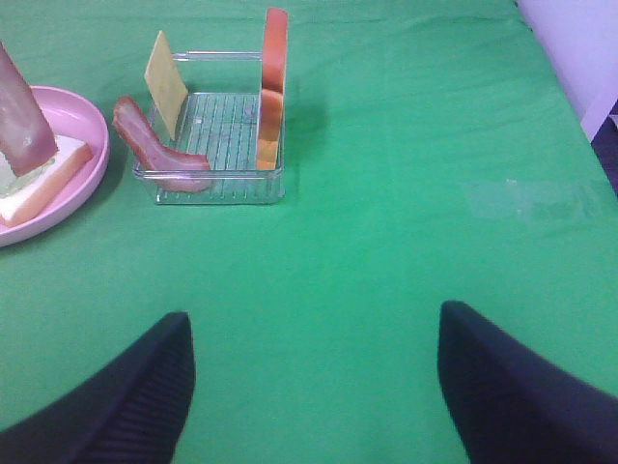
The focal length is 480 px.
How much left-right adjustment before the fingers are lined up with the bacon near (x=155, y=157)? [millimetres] left 134
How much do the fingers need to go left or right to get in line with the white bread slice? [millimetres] left 249
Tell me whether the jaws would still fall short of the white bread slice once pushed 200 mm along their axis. Yes.
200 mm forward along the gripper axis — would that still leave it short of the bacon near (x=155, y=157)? Yes.
